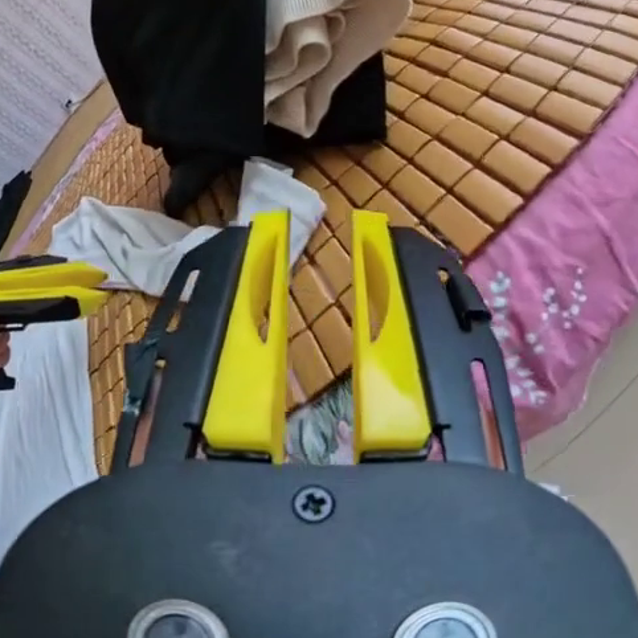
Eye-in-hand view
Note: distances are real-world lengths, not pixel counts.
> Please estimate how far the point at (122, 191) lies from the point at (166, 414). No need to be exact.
about 53 cm
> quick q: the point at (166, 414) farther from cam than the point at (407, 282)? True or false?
false
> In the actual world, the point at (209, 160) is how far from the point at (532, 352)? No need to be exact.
about 32 cm
